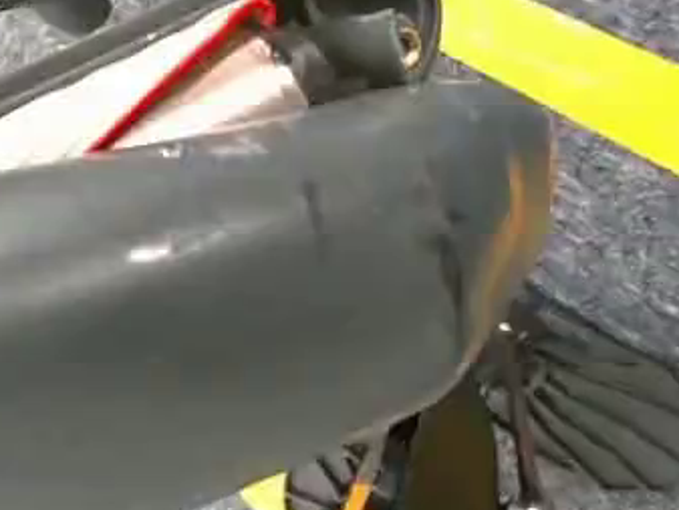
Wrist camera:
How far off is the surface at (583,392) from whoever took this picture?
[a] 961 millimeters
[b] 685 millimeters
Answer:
b
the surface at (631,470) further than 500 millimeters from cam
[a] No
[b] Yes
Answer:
b
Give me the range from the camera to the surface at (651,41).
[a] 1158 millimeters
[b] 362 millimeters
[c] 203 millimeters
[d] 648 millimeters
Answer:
d
